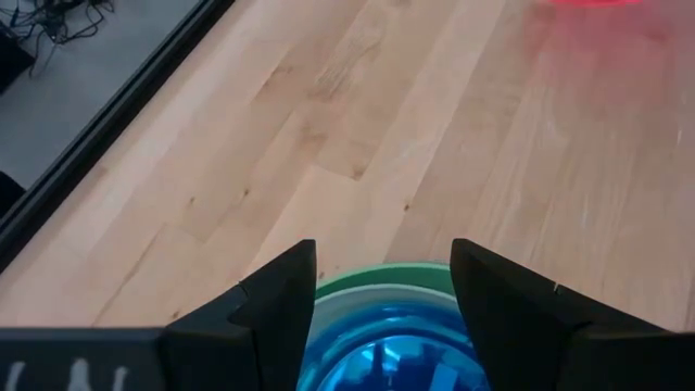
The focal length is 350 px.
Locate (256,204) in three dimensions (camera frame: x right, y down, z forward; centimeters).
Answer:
(-8.0, 0.4, 30.2)

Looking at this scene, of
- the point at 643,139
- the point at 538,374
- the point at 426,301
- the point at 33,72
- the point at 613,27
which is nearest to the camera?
the point at 538,374

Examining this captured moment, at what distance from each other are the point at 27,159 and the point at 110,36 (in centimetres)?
79.8

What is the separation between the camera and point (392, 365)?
20.8cm

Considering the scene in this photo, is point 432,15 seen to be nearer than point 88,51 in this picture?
Yes

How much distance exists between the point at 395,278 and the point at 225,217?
16.1 centimetres

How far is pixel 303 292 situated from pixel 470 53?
32.3cm

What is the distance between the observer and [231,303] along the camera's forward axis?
6.5 centimetres

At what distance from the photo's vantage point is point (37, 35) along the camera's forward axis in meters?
2.010

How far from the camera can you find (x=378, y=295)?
0.710ft

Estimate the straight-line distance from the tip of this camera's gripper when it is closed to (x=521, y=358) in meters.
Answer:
0.048

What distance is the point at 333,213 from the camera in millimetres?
288

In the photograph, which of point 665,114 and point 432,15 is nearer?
point 665,114

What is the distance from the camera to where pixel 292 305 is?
0.079 m

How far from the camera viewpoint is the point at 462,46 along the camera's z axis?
0.342m

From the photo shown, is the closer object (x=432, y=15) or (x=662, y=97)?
(x=662, y=97)

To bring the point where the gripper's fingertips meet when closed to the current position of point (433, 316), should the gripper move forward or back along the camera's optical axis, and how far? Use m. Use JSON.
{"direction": "forward", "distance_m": 0.102}

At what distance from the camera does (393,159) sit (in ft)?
0.985

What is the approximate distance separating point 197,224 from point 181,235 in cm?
1.5

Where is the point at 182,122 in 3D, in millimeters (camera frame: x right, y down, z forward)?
(-170, -79, 356)

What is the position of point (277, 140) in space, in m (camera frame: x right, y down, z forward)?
(-0.068, -0.055, 0.328)

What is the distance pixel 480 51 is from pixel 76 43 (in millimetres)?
2417

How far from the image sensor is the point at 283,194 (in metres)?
0.302

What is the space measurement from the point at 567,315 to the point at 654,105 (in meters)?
0.320

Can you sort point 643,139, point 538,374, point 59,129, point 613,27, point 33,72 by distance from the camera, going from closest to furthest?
point 538,374 → point 643,139 → point 613,27 → point 59,129 → point 33,72

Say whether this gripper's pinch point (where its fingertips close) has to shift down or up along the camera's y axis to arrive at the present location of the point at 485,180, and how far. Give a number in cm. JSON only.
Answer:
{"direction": "up", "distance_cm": 3.4}

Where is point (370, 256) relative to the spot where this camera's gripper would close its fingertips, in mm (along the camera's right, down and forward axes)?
(5, 24, 158)
